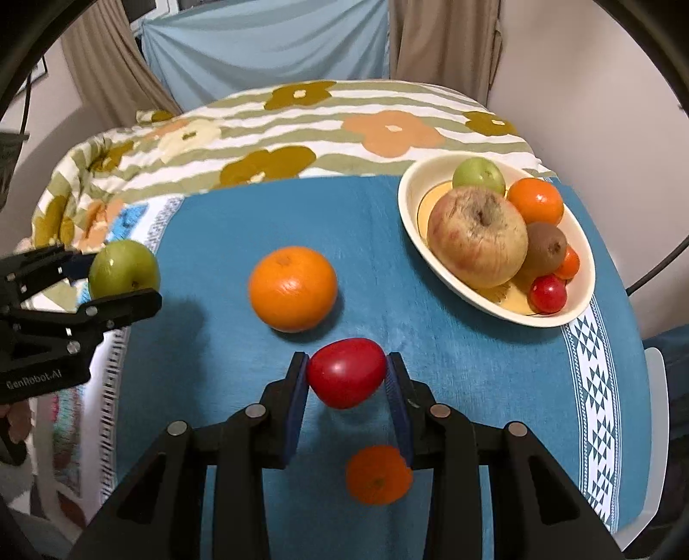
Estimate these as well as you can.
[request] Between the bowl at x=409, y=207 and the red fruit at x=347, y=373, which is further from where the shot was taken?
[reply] As for the red fruit at x=347, y=373 and the bowl at x=409, y=207, the farther away is the bowl.
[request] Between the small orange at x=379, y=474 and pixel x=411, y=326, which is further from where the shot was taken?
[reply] As for pixel x=411, y=326 and the small orange at x=379, y=474, the farther away is pixel x=411, y=326.
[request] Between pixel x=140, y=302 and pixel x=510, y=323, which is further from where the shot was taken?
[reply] As for pixel x=510, y=323 and pixel x=140, y=302, the farther away is pixel x=510, y=323.
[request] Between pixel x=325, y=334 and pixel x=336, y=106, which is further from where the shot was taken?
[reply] As for pixel x=336, y=106 and pixel x=325, y=334, the farther away is pixel x=336, y=106.
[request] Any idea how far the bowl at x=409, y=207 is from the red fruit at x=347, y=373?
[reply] Going straight from the bowl at x=409, y=207 to the red fruit at x=347, y=373 covers 15.3 cm.
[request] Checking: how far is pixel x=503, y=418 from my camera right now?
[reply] The camera is separated from pixel x=503, y=418 by 14.4 cm.
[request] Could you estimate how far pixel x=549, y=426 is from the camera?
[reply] Looking through the camera, pixel x=549, y=426 is about 13.5 cm away.
